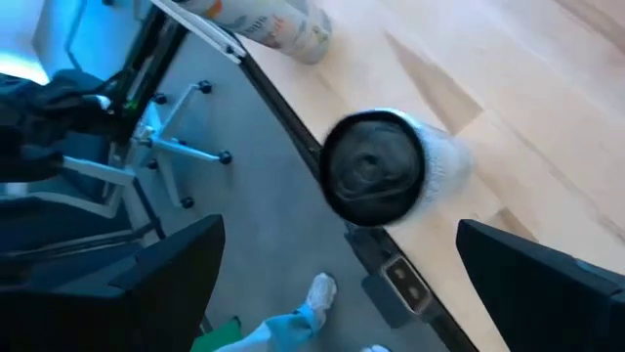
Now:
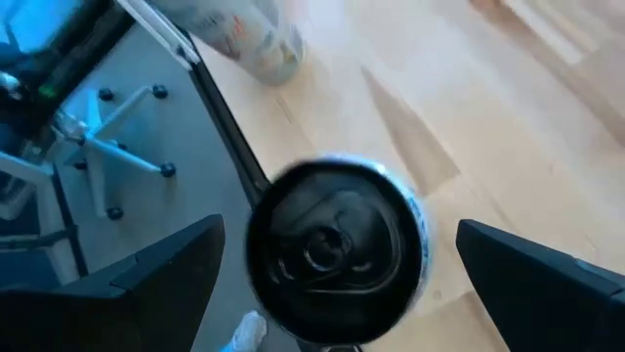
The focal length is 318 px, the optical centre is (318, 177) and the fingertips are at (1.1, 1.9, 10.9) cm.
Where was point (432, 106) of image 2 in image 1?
[450, 55]
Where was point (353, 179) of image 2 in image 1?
[380, 121]
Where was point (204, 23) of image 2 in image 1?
[253, 27]
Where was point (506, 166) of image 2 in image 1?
[523, 97]
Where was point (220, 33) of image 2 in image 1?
[265, 32]
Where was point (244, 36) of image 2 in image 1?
[283, 29]
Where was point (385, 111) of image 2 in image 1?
[409, 67]
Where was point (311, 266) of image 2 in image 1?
[360, 181]
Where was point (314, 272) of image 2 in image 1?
[363, 184]
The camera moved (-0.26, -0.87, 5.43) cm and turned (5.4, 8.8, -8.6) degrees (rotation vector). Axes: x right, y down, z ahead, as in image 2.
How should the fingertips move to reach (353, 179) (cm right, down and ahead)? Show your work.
Same point in image 1: (380, 121)
Lens distortion: small, but there's too little parallax to triangulate reliably
Depth by eye ~ 9.0 cm
Right of the camera = (x - centre x) * depth / focal length = (353 - 318) * 9.0 / 318 = 1.0 cm
Down from the camera = (y - centre y) * depth / focal length = (179 - 177) * 9.0 / 318 = 0.1 cm
Offset = (right, down, depth) - fingertips = (1.0, 0.1, 9.0) - (1.1, 1.9, 10.9) = (-0.1, -1.8, -1.9) cm
Between the fingers? no
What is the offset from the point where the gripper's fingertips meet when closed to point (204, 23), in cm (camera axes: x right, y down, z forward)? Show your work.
Same point in image 1: (253, 27)
Lens distortion: small
Corrected for the turn = (253, 27) rotated by (-5.4, -8.8, 8.6) degrees = (225, 46)
Shift in y = 46 - 23 = 23 px
Pixels from centre = 46 - 177 = -131 px
Depth = (focal length * move down - pixels from centre * move ahead) / shift = (318 * (-0.87) - (-131) * 5.43) / 23 = (-276.66 - (-711.33)) / 23 = 434.67 / 23 = 18.9 cm
Right of the camera = (x - centre x) * depth / focal length = (204 - 318) * 18.9 / 318 = -6.8 cm
Down from the camera = (y - centre y) * depth / focal length = (23 - 177) * 18.9 / 318 = -9.2 cm
Offset = (right, down, depth) - fingertips = (-6.8, -9.2, 18.9) - (1.1, 1.9, 10.9) = (-7.9, -11.1, 8.0) cm
Between the fingers? no
